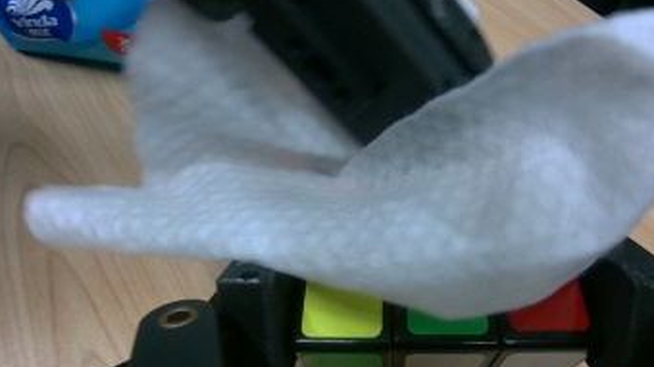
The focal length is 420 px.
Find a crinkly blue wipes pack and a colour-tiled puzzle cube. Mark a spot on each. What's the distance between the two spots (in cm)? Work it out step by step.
Crinkly blue wipes pack: pixel (58, 22), depth ≈ 21.0 cm
Colour-tiled puzzle cube: pixel (389, 358), depth ≈ 6.8 cm
Offset in the image plane ≈ 20.7 cm
Depth offset = 21.0 - 6.8 = 14.2 cm
Straight-line distance = sqrt(offset in the image plane^2 + depth offset^2) = sqrt(20.7^2 + 14.2^2) = 25.1 cm
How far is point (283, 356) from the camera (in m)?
0.067
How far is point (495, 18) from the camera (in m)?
0.366
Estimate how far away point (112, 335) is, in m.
0.155
